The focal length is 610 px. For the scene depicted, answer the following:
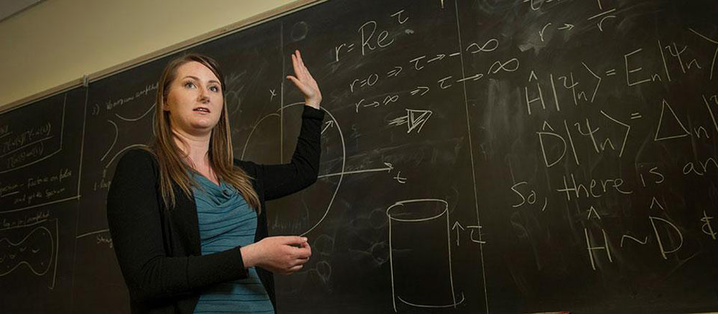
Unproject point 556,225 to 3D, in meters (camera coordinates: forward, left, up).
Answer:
(1.91, -0.62, -0.22)

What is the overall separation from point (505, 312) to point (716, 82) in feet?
3.04

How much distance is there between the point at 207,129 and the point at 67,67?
7.86 ft

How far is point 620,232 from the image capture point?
1.81 meters

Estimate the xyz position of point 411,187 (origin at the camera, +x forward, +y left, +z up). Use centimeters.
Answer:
(221, -19, -11)

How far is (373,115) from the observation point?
7.73 feet

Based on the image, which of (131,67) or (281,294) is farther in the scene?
(131,67)

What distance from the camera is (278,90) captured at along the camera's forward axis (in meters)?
2.67

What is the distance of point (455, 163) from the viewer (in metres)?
2.13

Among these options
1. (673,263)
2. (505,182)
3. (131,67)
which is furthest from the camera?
(131,67)

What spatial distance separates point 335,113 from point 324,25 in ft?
1.34

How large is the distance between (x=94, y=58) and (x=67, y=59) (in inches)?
9.4

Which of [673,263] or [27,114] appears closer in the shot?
[673,263]

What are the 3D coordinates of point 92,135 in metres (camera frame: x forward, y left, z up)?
(3.31, 1.45, 0.12)

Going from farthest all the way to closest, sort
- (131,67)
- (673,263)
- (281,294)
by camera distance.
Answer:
(131,67) > (281,294) > (673,263)

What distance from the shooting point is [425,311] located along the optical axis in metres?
2.07

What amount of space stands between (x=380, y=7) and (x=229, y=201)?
3.94ft

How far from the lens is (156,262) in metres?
1.38

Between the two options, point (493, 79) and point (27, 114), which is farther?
point (27, 114)

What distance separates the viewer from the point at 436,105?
2221 mm

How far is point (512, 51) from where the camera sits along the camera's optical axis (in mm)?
2113

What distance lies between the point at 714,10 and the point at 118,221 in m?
1.75

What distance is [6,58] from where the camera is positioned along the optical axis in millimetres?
3994
